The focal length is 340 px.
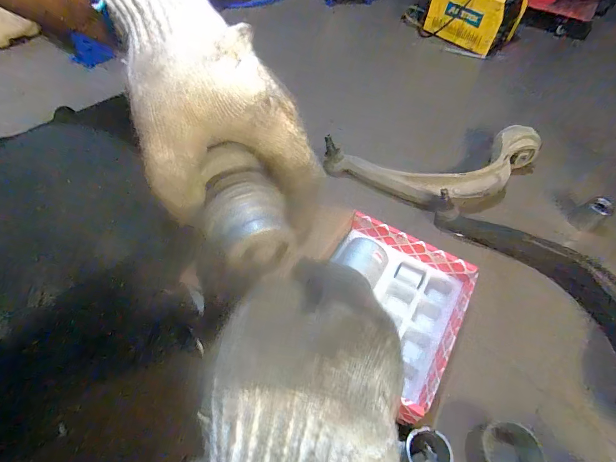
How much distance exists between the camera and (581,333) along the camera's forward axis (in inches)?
23.65

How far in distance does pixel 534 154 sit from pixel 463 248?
291mm

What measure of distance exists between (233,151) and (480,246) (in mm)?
630

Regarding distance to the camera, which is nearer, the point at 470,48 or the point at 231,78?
the point at 231,78

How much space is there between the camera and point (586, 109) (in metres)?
0.743

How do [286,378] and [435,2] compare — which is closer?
[286,378]

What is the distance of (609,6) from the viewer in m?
1.496

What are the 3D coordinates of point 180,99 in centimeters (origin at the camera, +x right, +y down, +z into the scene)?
(-6.1, -6.3, 16.5)

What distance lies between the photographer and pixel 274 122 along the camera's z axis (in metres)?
0.178

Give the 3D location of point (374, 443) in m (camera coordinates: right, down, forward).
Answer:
(0.024, 0.075, 0.121)

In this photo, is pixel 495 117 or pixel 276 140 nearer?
pixel 276 140

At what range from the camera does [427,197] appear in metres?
0.710

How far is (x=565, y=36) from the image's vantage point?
1.248 m

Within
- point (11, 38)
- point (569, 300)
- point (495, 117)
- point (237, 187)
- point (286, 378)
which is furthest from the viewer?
point (11, 38)

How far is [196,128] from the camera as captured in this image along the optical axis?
170 millimetres

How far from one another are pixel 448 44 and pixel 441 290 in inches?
38.93

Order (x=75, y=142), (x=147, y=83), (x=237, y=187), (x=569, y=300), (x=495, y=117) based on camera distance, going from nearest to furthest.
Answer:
1. (x=147, y=83)
2. (x=237, y=187)
3. (x=75, y=142)
4. (x=569, y=300)
5. (x=495, y=117)

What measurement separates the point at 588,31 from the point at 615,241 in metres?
0.967

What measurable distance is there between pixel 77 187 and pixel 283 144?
0.211 m

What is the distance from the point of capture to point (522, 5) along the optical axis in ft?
3.799

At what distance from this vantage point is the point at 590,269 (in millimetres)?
599

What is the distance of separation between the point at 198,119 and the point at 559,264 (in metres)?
0.695

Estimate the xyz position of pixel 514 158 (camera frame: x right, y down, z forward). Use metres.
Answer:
(0.462, -0.162, 0.771)
